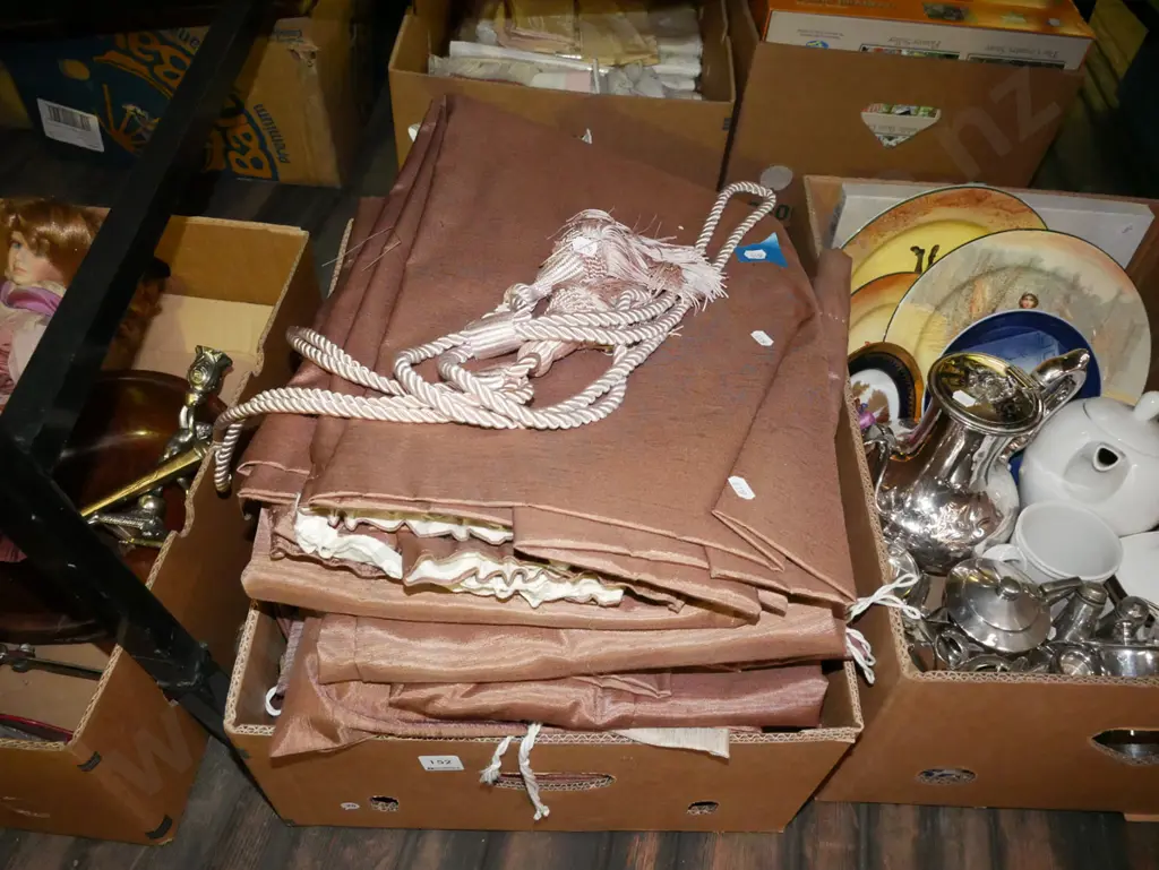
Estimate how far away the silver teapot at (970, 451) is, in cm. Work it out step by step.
Endpoints: (1047, 360), (943, 573)
Actual size ≈ 21.8 cm
Size in pixels = √((1047 - 943)² + (573 - 360)²) = 237 px
Focal length ≈ 940 px
Distance from the camera = focal length × actual size / size in pixels = 940 × 21.8 / 237 = 86.5 cm
